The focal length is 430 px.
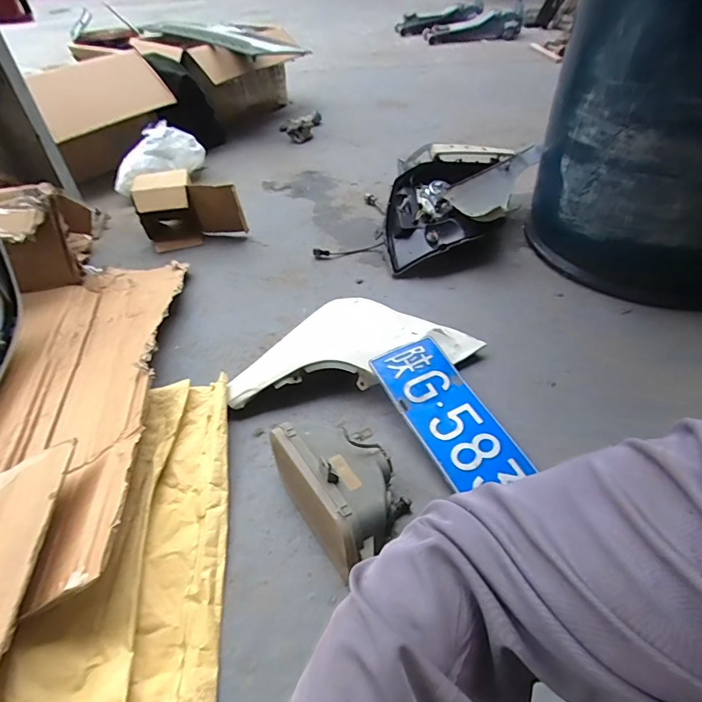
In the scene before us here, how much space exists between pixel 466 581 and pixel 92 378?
80.1 centimetres

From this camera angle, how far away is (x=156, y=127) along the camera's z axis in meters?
1.412

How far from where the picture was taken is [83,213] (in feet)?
3.877

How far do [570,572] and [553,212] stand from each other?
1.015 meters

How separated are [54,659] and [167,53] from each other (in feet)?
6.301

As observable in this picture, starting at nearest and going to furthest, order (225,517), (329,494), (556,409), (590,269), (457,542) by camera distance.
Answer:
1. (457,542)
2. (329,494)
3. (225,517)
4. (556,409)
5. (590,269)

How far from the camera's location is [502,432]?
0.707 m

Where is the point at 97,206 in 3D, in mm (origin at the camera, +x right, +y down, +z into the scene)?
(-834, -477, 1407)

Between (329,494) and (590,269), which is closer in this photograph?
(329,494)

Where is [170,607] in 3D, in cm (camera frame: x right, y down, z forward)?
(-23.1, 32.7, 54.5)

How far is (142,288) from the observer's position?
3.383 feet

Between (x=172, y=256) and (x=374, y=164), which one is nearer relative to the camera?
(x=172, y=256)

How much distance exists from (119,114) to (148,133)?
263 mm

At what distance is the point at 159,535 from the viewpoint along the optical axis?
1.997 ft

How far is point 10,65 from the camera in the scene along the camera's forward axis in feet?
3.365

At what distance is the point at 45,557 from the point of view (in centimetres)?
53.7

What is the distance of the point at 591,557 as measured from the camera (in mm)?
194

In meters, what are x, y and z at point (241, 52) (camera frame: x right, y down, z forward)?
(-0.432, -1.180, 1.687)

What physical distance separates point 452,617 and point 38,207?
1.189m

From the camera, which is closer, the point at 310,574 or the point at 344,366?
the point at 310,574

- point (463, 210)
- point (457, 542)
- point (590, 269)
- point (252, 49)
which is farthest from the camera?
point (252, 49)

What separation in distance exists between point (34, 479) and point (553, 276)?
1.098m

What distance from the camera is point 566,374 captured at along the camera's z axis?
80.7 centimetres
